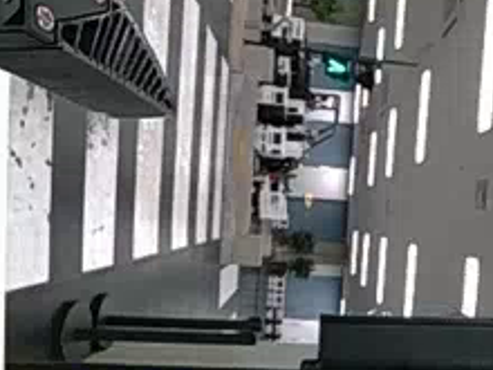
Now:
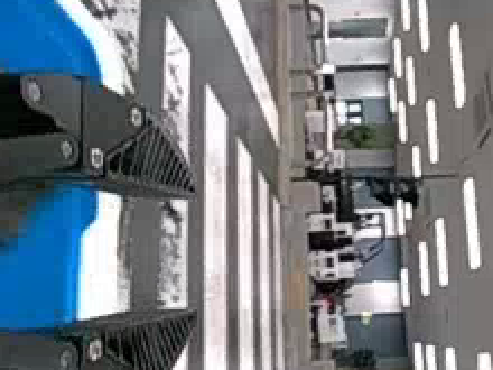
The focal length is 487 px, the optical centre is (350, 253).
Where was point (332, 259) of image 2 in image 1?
[280, 135]
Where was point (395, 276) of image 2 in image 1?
[343, 164]
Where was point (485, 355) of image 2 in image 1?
[413, 246]
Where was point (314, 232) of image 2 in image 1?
[264, 104]
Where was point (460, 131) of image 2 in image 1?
[428, 16]
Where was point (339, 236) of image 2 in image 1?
[290, 113]
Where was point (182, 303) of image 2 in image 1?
[112, 151]
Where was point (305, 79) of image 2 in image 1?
out of view
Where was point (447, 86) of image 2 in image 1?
out of view
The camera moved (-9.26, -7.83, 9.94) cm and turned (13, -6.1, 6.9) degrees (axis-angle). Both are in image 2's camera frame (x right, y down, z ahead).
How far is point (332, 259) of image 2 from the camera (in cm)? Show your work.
In image 1: (280, 135)
Lens distortion: small
Corrected for the turn = (280, 135) rotated by (-13, 6.1, -6.9) degrees = (327, 254)
Shift in x = 327 − 332 = -5 px, too small to triangulate
Depth ≈ 847.2 cm
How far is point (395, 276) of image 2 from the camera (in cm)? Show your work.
In image 1: (343, 164)
Lens distortion: small
Corrected for the turn = (343, 164) rotated by (-13, 6.1, -6.9) degrees = (391, 274)
Shift in x = 391 − 395 = -4 px, too small to triangulate
Depth ≈ 1092.4 cm
